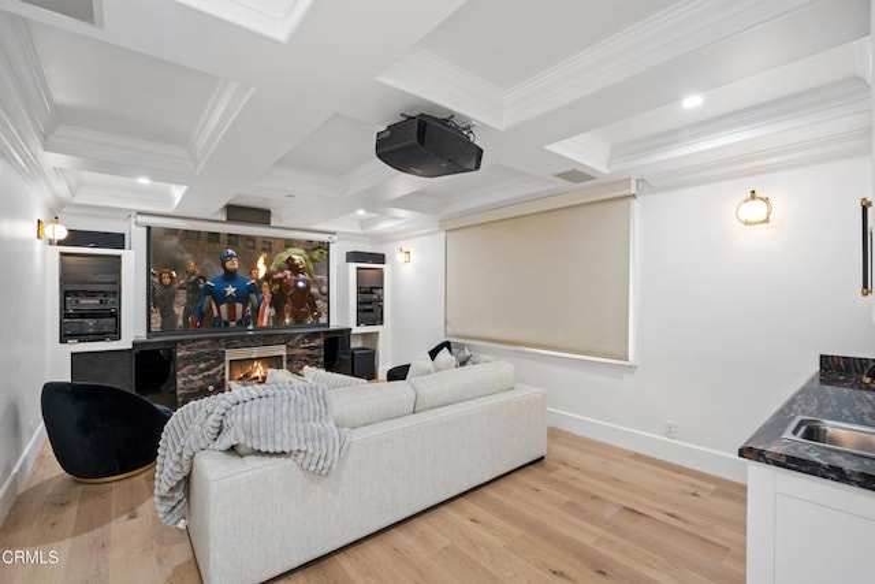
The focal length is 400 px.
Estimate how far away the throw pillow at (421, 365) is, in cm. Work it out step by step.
Edge pixels: (407, 377), (435, 370)
Real span ~ 22.0 cm
Span in pixels = sqrt((435 - 407)**2 + (377 - 370)**2) = 29 px
Depth = focal length * real span / span in pixels = 400 * 22.0 / 29 = 303.4 cm
